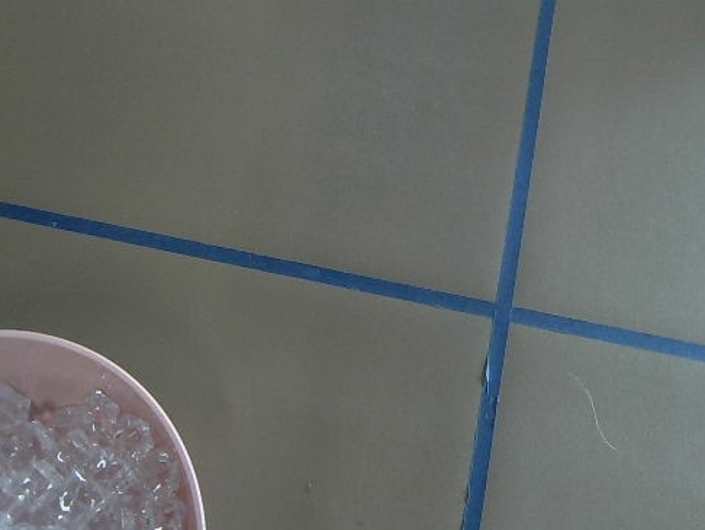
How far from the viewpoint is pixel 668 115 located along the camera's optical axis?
46.0 cm

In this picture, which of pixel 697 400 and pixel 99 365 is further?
pixel 697 400

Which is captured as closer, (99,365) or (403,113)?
(99,365)

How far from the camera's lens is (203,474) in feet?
1.266

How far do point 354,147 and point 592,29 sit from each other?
189 mm

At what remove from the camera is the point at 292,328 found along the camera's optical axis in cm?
41.1

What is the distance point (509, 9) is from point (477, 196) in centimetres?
14.4

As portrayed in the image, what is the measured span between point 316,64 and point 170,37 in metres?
0.104

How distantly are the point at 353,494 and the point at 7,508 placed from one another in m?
0.184

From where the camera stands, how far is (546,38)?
1.548ft

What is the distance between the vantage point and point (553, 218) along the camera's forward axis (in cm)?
43.7

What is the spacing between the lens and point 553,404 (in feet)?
1.332

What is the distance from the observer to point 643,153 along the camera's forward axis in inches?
17.79

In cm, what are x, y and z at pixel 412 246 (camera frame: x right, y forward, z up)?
(3.8, 42.8, 1.2)

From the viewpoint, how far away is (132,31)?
1.510ft

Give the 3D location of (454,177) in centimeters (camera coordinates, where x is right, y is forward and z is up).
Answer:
(6.7, 44.2, 5.7)

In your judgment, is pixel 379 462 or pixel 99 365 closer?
pixel 99 365

